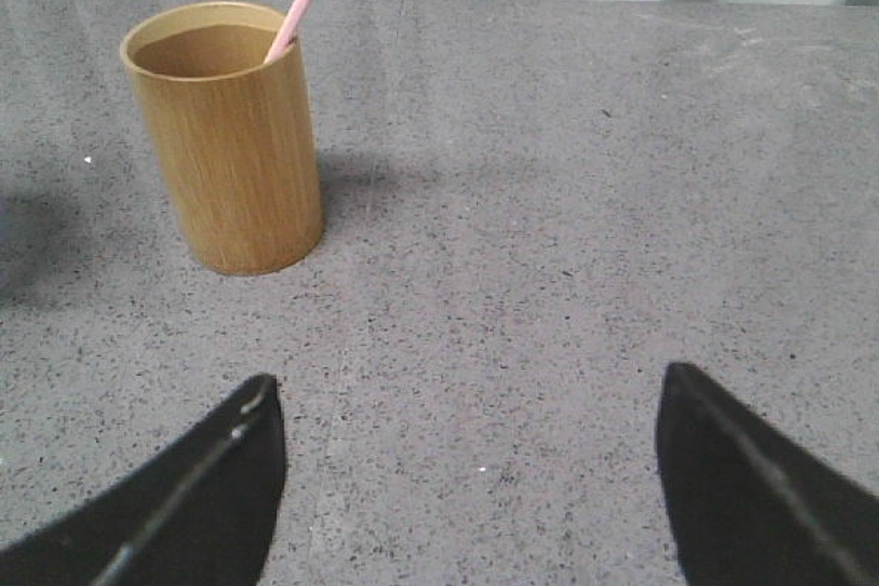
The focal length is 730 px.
the tall tan bamboo cylinder depth along approach from the gripper tips	23.6 centimetres
the tall tan bamboo cylinder lateral offset from the fingertips	Left: 11.7 centimetres
